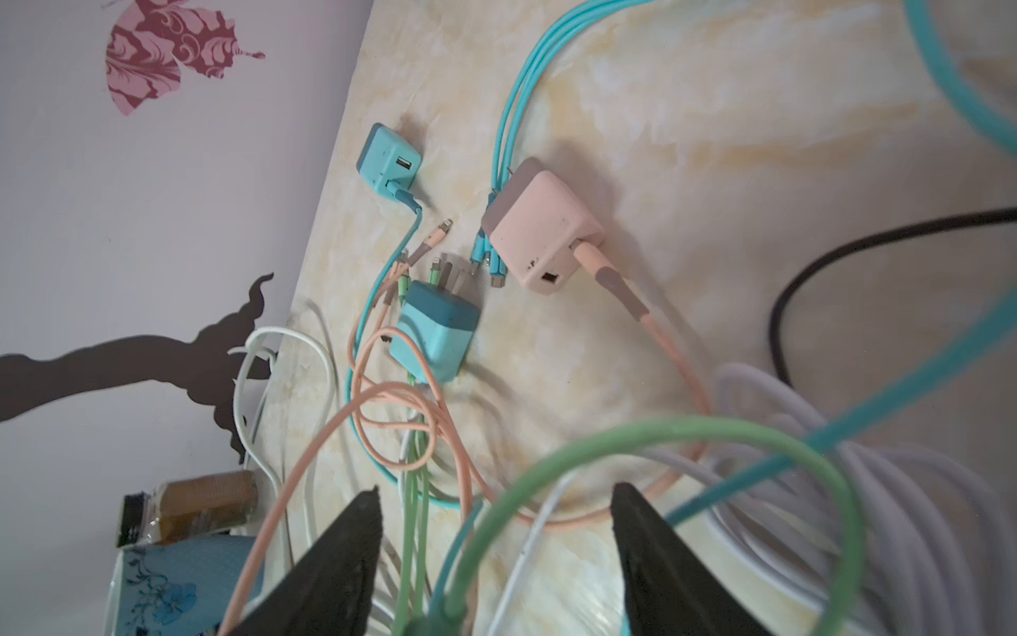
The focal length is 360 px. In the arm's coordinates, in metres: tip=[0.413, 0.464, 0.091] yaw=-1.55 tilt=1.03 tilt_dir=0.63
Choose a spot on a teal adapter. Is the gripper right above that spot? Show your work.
Teal adapter: at (390, 160)
Where the gripper would land: (608, 477)
Error right in the image ~ -0.130 m
Error up in the image ~ 0.194 m
Image right, in the arm's axes = (cos(yaw), sin(yaw)) = (cos(-1.55), sin(-1.55)) = (0.021, -1.000)
Image up, in the arm's axes = (-sin(yaw), cos(yaw)) = (1.000, 0.021)
Move = error right * image right + error up * image up = -0.130 * (0.021, -1.000) + 0.194 * (1.000, 0.021) = (0.191, 0.134) m
Target = tip + move = (0.413, 0.464) + (0.191, 0.134) = (0.604, 0.598) m
Length of the move = sqrt(0.191**2 + 0.134**2) = 0.233 m
Lined up (within 0.02 m)? 0.233 >= 0.02, so no
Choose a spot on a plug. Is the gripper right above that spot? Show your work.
Plug: at (538, 219)
Where the gripper would land: (608, 477)
Error right in the image ~ -0.006 m
Error up in the image ~ 0.099 m
Image right, in the arm's axes = (cos(yaw), sin(yaw)) = (cos(-1.55), sin(-1.55)) = (0.021, -1.000)
Image up, in the arm's axes = (-sin(yaw), cos(yaw)) = (1.000, 0.021)
Move = error right * image right + error up * image up = -0.006 * (0.021, -1.000) + 0.099 * (1.000, 0.021) = (0.099, 0.008) m
Target = tip + move = (0.413, 0.464) + (0.099, 0.008) = (0.512, 0.472) m
Length of the move = sqrt(0.099**2 + 0.008**2) = 0.099 m
Lined up (within 0.02 m)? 0.099 >= 0.02, so no
